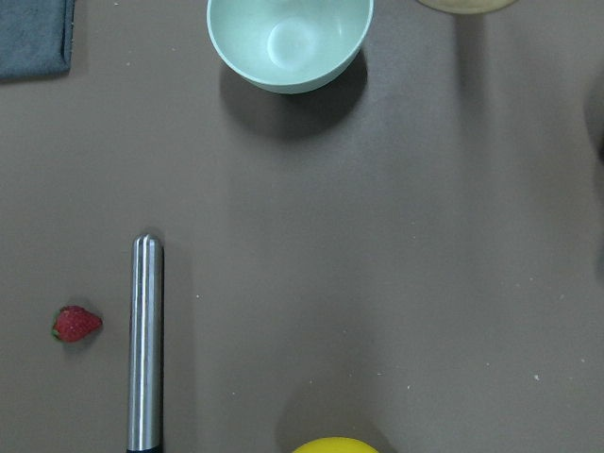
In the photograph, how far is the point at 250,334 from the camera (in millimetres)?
366

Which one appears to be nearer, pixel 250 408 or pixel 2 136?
pixel 250 408

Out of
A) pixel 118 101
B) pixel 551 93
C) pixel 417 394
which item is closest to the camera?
pixel 417 394

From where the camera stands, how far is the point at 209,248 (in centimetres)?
38.2

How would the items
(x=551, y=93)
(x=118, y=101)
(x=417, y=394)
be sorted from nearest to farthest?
(x=417, y=394) < (x=551, y=93) < (x=118, y=101)

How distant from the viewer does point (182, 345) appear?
371mm

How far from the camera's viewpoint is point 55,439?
37.2cm

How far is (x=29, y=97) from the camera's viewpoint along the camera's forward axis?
0.428 meters

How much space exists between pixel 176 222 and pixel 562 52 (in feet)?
1.194

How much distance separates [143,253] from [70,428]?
164mm

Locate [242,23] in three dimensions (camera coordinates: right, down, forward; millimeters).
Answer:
(-54, -177, 383)

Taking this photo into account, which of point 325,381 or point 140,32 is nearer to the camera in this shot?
point 325,381

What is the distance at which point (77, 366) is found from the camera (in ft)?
1.246

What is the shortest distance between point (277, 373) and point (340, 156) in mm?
190

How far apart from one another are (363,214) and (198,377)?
0.194 metres

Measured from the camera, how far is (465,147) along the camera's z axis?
36.7cm

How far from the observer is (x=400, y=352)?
1.144 feet

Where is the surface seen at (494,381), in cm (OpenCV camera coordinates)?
(14.8, 12.1, 33.7)

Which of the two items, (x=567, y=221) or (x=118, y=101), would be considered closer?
(x=567, y=221)

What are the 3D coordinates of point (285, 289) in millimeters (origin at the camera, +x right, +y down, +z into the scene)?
(-15, 54, 368)

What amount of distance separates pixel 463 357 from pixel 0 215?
43.4 cm

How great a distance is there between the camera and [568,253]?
344mm

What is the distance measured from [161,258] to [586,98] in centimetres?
38.2
